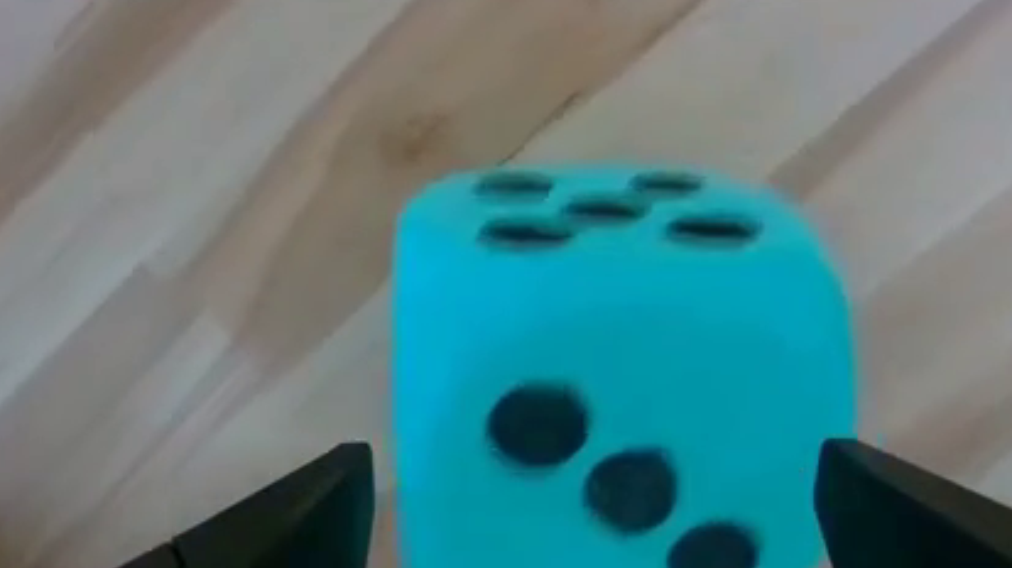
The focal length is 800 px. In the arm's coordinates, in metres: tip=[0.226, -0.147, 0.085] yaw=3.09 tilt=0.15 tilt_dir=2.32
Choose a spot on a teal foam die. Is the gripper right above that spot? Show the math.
Teal foam die: at (611, 437)
Spot straight below the gripper: (582, 401)
Gap right in the image ≈ 0.005 m
Gap up in the image ≈ -0.008 m
Image right, in the arm's axes = (cos(yaw), sin(yaw)) = (cos(3.09), sin(3.09)) = (-0.999, 0.052)
Image up, in the arm's axes = (-sin(yaw), cos(yaw)) = (-0.052, -0.999)
Move = gap right · image right + gap up · image up = 0.005 · (-0.999, 0.052) + (-0.008) · (-0.052, -0.999) = (-0.005, 0.008) m
Target = tip + move = (0.226, -0.147) + (-0.005, 0.008) = (0.221, -0.139) m
Distance to move = √((-0.005)² + 0.008²) = 0.009 m
Lined up (within 0.02 m)? 0.009 < 0.02, so yes
